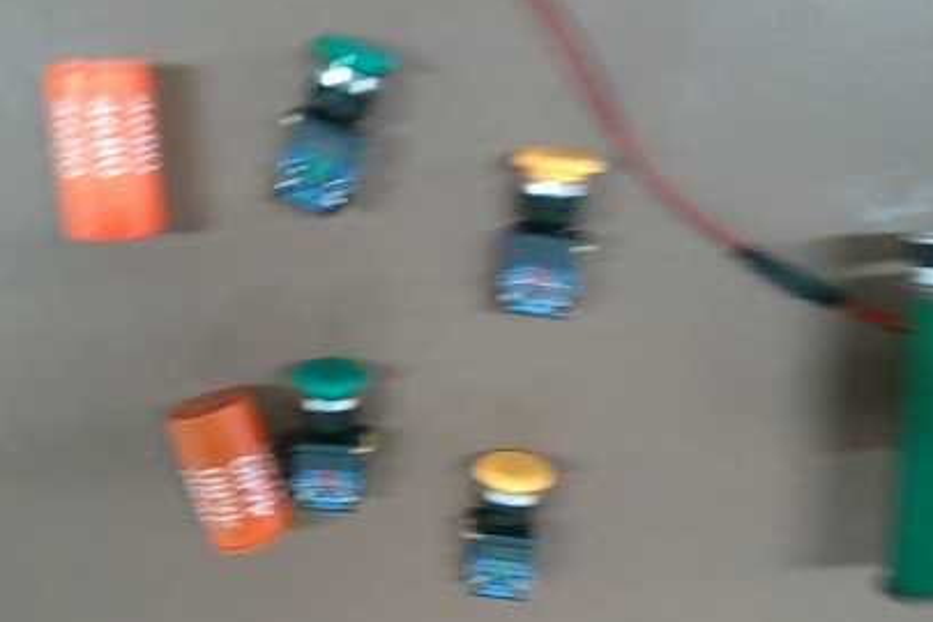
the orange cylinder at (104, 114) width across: 5.1 centimetres
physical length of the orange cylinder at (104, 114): 8.1 centimetres
